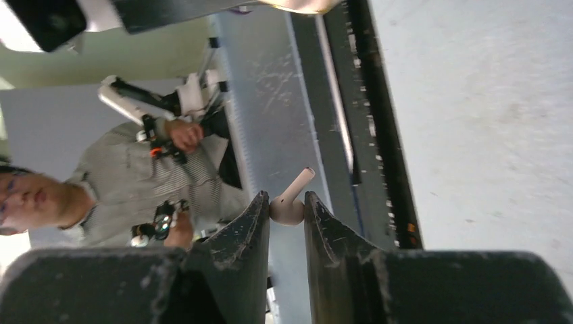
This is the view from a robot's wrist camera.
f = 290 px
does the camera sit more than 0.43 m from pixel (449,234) Nope
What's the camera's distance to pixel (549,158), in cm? Roughly 19.1 cm
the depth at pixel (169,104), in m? Roughly 1.007 m
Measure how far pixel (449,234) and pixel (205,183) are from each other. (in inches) Roughly 34.0 in
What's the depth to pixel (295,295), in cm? Roughly 65.8 cm
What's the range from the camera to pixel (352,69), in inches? Roughly 13.5 in
